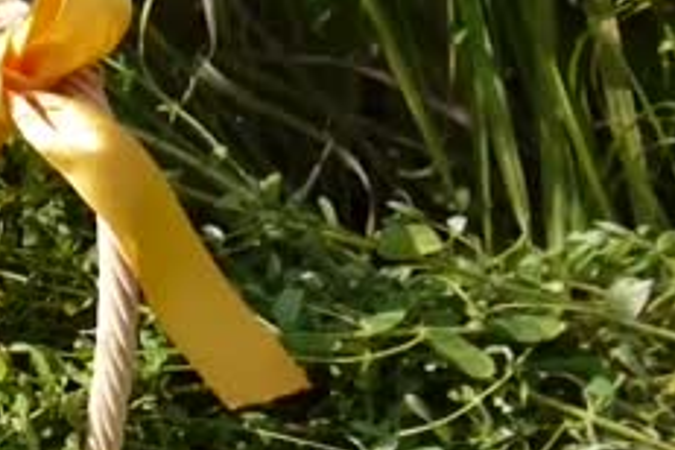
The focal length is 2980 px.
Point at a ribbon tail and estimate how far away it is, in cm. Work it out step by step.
Location: (162, 249)
Opposite edges: (42, 92), (273, 398)
Span in the image = sqrt((273 - 42)^2 + (398 - 92)^2) = 383 px
Actual span: about 13.8 cm
Depth = focal length * actual span / span in the image = 2980 * 13.8 / 383 = 107.4 cm
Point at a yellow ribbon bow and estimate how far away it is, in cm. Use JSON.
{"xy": [83, 159], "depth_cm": 105.4}
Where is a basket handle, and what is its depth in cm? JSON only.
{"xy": [109, 352], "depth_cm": 105.1}
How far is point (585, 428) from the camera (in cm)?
113.0
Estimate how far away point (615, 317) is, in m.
1.140
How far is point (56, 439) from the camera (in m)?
1.133
